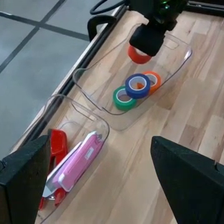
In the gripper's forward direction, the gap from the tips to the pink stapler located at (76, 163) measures 24 centimetres.
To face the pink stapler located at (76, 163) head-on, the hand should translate 2 centimetres to the left and 17 centimetres down.
